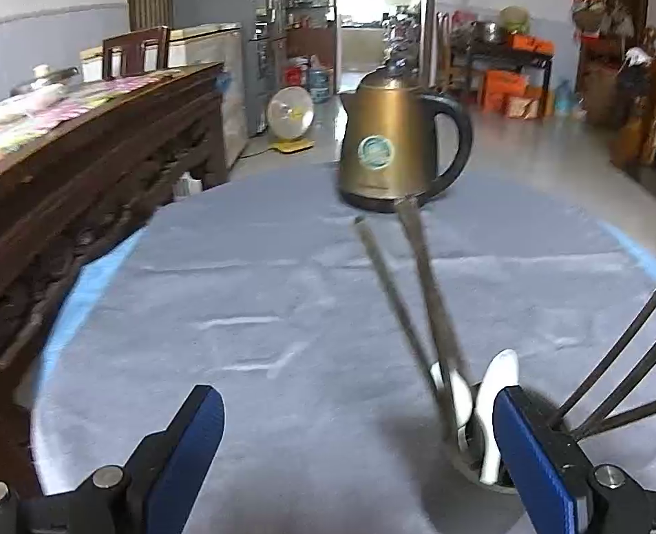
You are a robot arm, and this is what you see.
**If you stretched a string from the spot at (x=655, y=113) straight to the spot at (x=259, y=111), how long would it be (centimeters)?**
approximately 296.6 cm

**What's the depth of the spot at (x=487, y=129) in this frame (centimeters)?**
approximately 331.0 cm

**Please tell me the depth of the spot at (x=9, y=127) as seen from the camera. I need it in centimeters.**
approximately 54.4 cm

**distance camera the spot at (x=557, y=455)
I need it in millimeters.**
approximately 74 mm

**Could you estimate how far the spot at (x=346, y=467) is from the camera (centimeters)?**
approximately 30.0 cm

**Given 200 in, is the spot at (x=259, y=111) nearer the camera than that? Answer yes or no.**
yes

